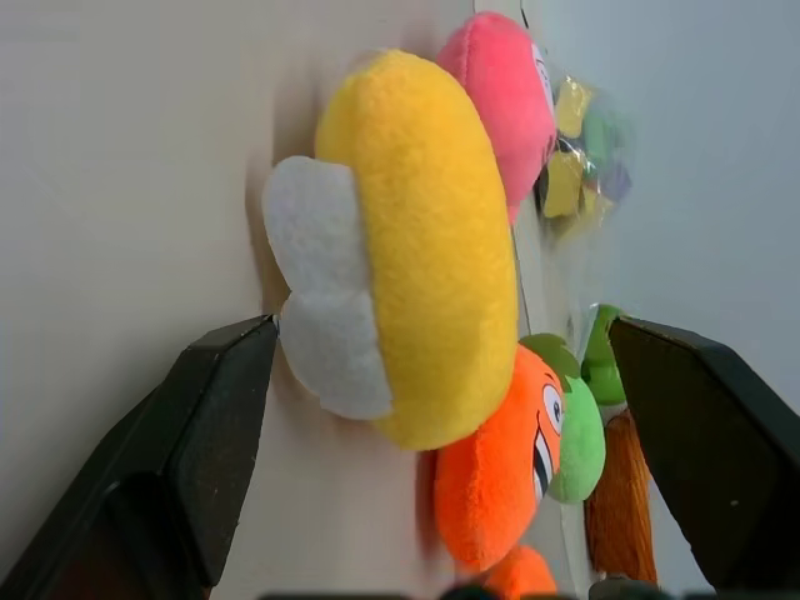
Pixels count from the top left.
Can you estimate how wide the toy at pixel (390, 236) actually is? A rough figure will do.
6cm
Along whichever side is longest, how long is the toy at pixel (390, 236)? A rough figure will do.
10cm
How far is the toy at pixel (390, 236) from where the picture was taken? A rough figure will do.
11cm
